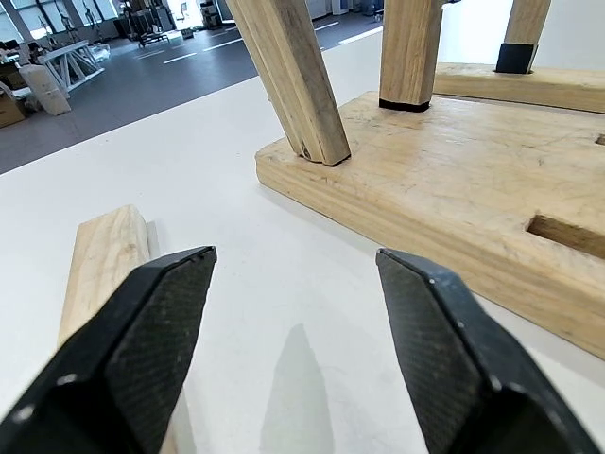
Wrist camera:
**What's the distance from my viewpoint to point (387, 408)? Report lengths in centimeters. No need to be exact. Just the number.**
10

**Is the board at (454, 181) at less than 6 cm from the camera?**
No.

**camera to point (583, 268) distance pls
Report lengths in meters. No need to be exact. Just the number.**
0.10

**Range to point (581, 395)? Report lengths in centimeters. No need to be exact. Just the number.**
9

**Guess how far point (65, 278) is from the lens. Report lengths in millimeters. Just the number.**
182

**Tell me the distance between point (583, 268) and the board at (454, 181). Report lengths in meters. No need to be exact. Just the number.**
0.07

